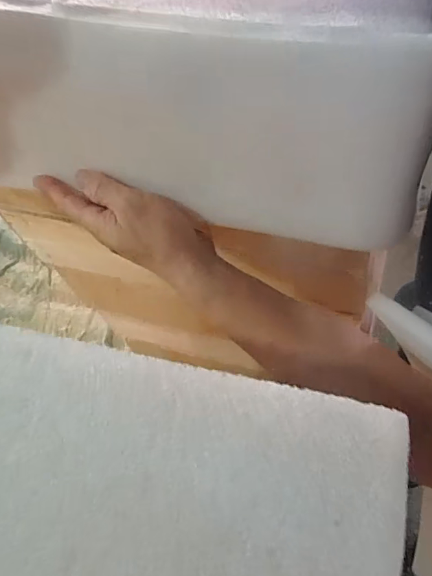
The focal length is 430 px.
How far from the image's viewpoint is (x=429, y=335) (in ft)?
0.891

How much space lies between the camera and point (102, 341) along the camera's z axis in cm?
117.1

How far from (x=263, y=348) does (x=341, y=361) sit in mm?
56

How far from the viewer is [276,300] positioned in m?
0.329

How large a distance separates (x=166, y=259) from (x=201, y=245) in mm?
30

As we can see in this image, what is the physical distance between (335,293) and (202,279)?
24.4 cm

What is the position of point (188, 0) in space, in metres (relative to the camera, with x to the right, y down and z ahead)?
(-0.013, -0.158, 0.256)

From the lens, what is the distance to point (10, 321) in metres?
1.254

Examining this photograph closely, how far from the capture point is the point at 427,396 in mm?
288

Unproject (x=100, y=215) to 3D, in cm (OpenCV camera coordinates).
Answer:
(-8.6, -5.3, 34.7)

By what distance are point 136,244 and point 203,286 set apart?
5.7 cm

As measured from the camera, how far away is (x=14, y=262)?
136.2 cm

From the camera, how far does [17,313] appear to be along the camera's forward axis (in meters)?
1.265

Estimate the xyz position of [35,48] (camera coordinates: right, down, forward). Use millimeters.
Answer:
(-106, -142, 285)

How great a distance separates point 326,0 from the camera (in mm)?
231

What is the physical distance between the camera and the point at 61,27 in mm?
265
